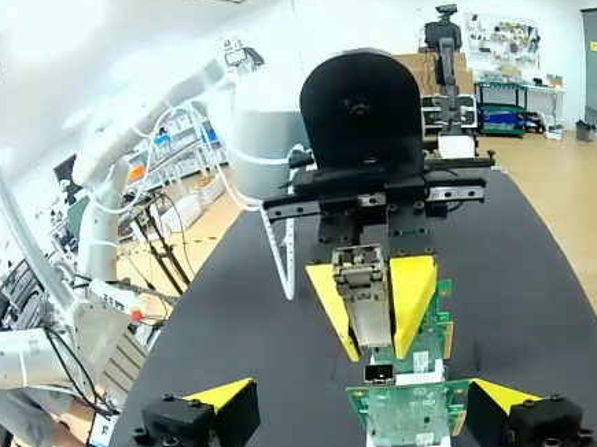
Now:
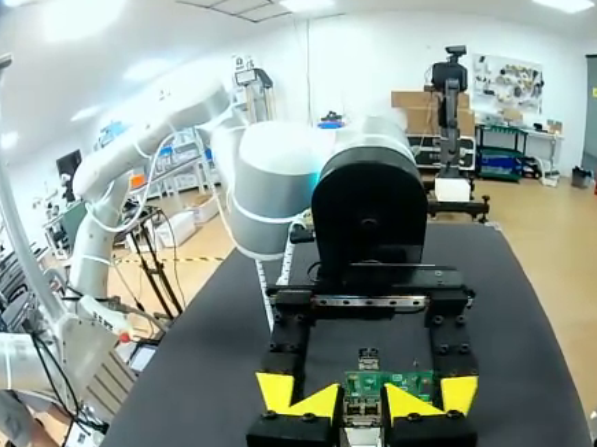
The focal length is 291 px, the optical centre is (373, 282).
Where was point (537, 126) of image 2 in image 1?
[536, 81]
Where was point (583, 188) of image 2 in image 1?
[589, 142]
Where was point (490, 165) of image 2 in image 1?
[492, 121]
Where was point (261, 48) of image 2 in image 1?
[247, 28]
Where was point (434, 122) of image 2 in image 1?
[431, 82]
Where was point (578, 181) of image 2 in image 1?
[583, 135]
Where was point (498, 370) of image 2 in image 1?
[522, 311]
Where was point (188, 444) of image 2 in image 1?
hidden
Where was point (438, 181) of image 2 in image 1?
[441, 139]
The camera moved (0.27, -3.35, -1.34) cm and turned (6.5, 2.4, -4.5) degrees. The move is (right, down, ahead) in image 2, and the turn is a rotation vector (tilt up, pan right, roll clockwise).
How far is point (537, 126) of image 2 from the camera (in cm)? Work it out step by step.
In image 1: (536, 81)
Lens distortion: too large to triangulate
Estimated depth ≈ 329.0 cm
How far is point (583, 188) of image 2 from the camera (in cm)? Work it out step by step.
In image 1: (589, 142)
Lens distortion: too large to triangulate
Estimated depth ≈ 334.3 cm
